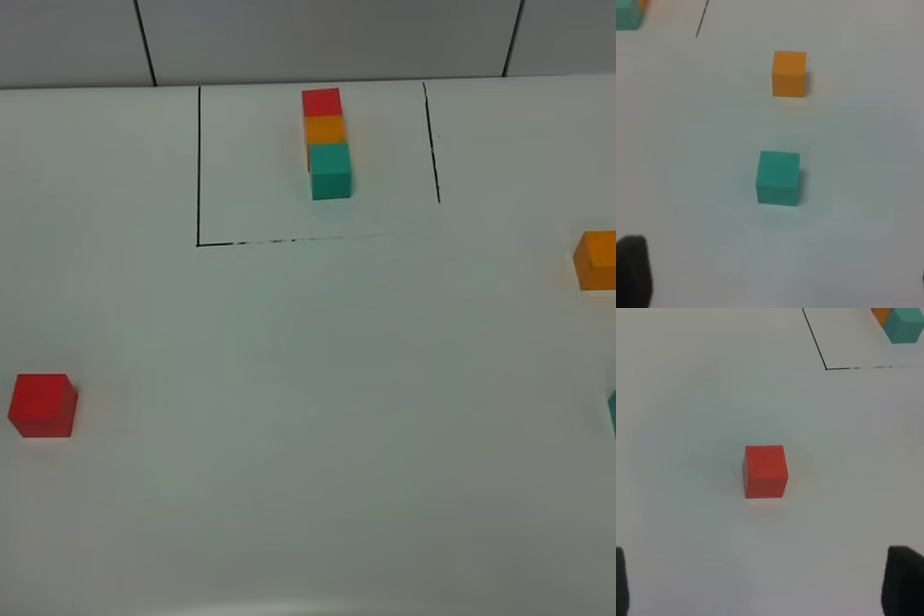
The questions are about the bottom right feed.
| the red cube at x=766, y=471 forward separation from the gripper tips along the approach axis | 23.7 centimeters. |
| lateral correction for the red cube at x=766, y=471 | Right. |
